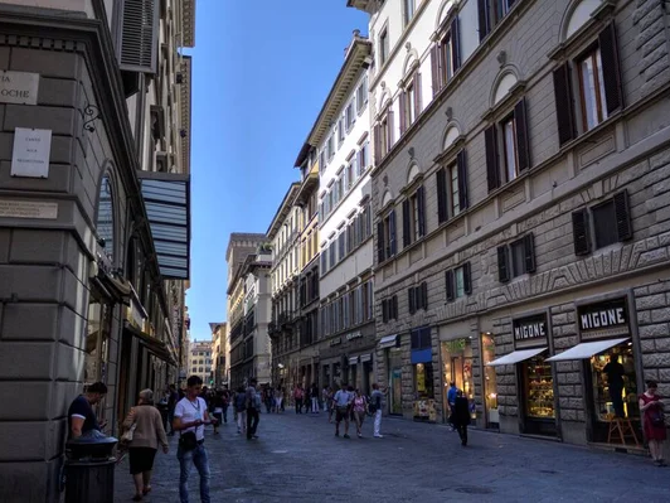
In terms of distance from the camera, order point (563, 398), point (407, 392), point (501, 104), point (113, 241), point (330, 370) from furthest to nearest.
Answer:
1. point (330, 370)
2. point (407, 392)
3. point (501, 104)
4. point (563, 398)
5. point (113, 241)

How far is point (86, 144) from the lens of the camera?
946cm

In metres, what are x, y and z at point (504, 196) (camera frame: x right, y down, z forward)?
(4.92, -1.61, 19.74)

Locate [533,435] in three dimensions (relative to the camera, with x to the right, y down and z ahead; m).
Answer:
(5.24, 4.85, 17.93)

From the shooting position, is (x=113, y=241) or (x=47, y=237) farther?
(x=113, y=241)

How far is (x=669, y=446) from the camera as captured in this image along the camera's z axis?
1272cm

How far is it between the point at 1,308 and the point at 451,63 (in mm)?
19215

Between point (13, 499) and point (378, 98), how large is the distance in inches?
1109

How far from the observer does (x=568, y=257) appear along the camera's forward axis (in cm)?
1623

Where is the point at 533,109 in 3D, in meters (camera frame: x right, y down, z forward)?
(5.32, -3.82, 18.21)

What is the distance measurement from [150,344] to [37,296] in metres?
11.5

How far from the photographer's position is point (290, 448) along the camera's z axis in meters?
17.0

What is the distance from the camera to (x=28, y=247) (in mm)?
8380

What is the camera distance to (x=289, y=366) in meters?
59.5

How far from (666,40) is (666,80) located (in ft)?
2.53

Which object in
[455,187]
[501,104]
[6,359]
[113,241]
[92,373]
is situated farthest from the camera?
[455,187]

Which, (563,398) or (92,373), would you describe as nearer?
(92,373)

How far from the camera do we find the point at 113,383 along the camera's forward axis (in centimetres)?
1460

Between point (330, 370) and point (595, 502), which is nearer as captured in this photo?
point (595, 502)

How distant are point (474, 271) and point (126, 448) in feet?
46.8

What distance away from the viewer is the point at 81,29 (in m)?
8.94

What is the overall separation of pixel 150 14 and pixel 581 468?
40.2 feet

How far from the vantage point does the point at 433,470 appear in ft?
39.5
